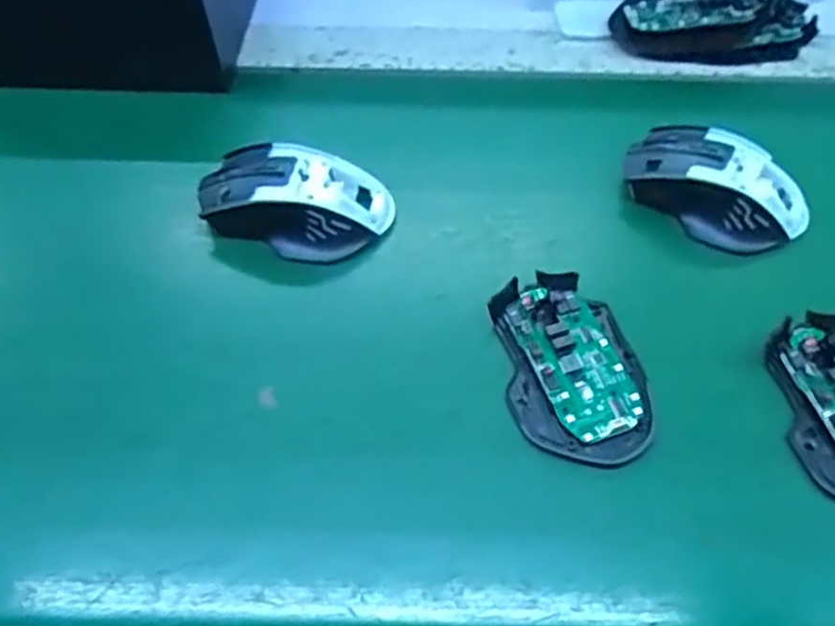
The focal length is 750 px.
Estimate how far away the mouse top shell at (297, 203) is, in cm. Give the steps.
Endpoints: (208, 173), (385, 235)
True size ~ 11.4 cm
Apparent size = sqrt((385 - 208)**2 + (235 - 173)**2) = 188 px
Distance = focal length * true size / apparent size = 750 * 11.4 / 188 = 45.5 cm
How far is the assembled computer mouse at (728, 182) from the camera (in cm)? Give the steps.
Endpoints: (644, 136), (799, 238)
True size ~ 11.4 cm
Apparent size = sqrt((799 - 644)**2 + (238 - 136)**2) = 186 px
Distance = focal length * true size / apparent size = 750 * 11.4 / 186 = 46.0 cm
